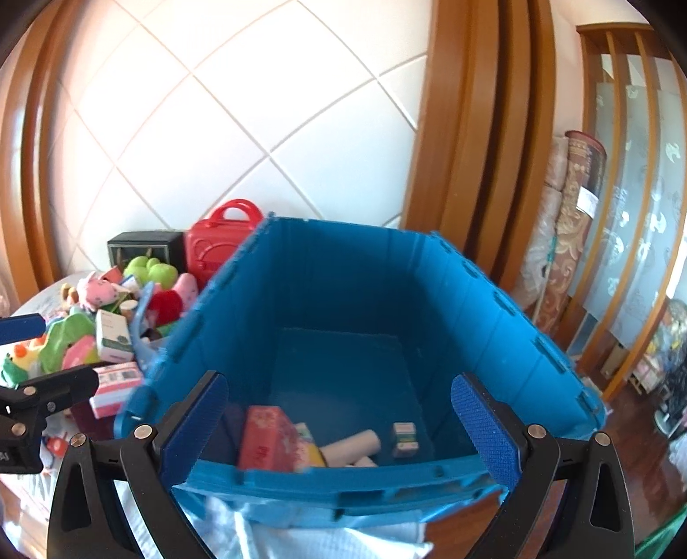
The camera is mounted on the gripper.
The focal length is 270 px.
Query: At which pixel can you see the big blue crate, and how far away, in cm? It may not be in the frame, in which case answer "can't see it".
Result: (512, 328), 30.5 centimeters
Query: Are the camera and the spot at pixel (540, 358) less than 40 centimeters apart?
Result: Yes.
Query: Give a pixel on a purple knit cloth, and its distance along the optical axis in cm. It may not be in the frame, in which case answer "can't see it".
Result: can't see it
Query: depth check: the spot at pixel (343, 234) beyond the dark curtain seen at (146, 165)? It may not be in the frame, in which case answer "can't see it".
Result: can't see it
Query: Locate a white tube with one point. It may not be in the frame, in which case answer "can't see it".
Result: (351, 443)
Query: How distant is the spot at pixel (350, 219) from the spot at pixel (257, 216) (cm)?
Result: 30.1 centimeters.
